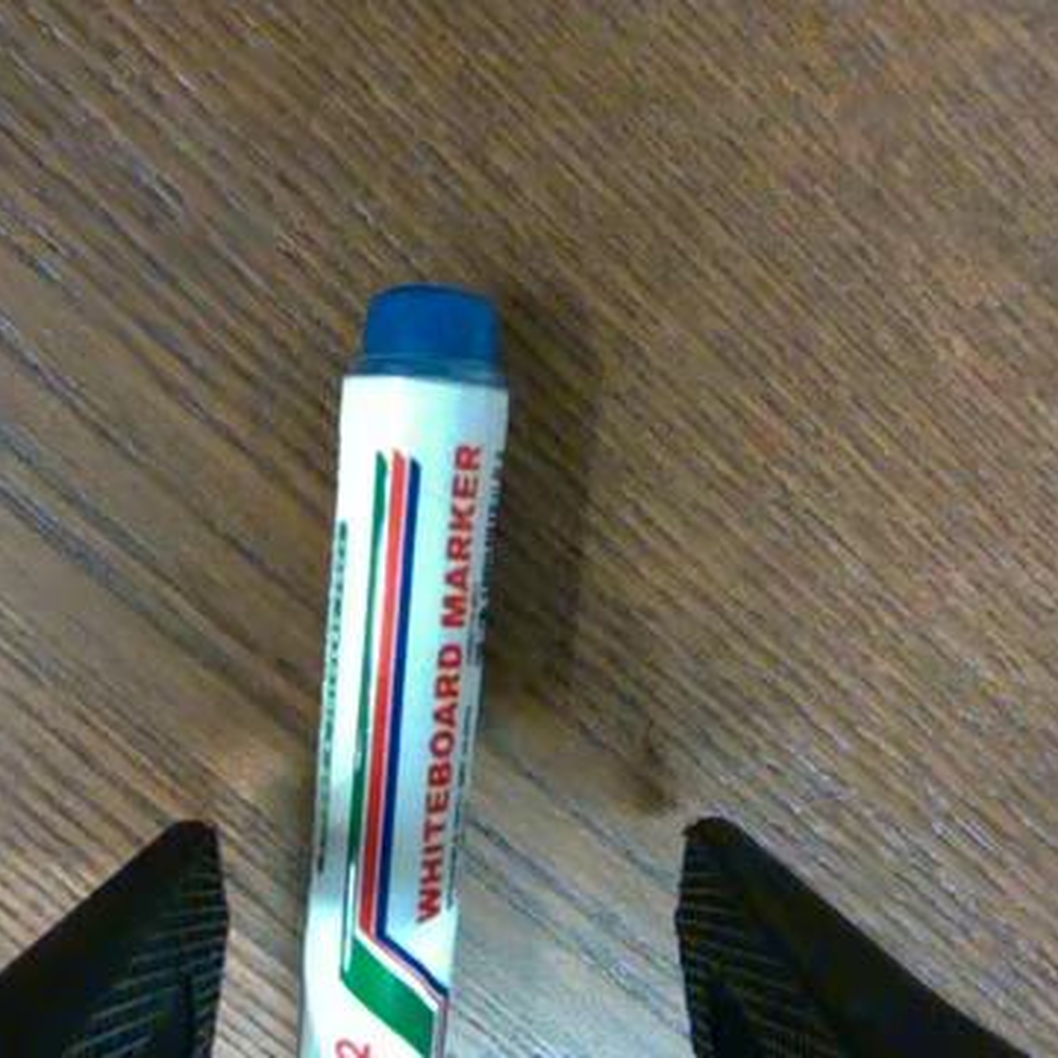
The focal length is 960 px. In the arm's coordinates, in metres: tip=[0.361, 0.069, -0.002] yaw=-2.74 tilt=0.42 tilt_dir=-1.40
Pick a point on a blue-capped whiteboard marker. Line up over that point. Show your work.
Blue-capped whiteboard marker: at (415, 648)
Going straight down, the gripper lands at: (454, 869)
Gap right in the picture ≈ -0.005 m
Gap up in the picture ≈ 0.023 m
Picture right, in the arm's axes = (cos(yaw), sin(yaw)) = (cos(-2.74), sin(-2.74)) = (-0.920, -0.391)
Picture up, in the arm's axes = (-sin(yaw), cos(yaw)) = (0.391, -0.920)
Move = gap right · picture right + gap up · picture up = -0.005 · (-0.920, -0.391) + 0.023 · (0.391, -0.920) = (0.014, -0.019) m
New position = tip + move = (0.361, 0.069) + (0.014, -0.019) = (0.375, 0.050) m
Distance to move = √(0.014² + (-0.019)²) = 0.024 m
Lined up already (within 0.02 m)? 0.024 ≥ 0.02, so no
